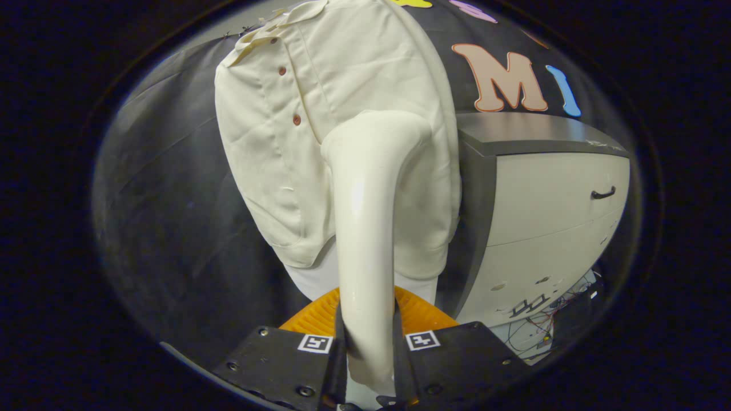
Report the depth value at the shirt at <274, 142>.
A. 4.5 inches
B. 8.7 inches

B

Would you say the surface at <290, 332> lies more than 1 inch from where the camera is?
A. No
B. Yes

B

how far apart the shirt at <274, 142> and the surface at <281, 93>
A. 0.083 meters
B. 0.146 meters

A

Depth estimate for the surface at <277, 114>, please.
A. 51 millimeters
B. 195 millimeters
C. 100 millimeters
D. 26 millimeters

B

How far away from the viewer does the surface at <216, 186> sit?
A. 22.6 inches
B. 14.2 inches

B

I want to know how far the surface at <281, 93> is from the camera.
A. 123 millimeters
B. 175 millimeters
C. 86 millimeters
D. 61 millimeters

B

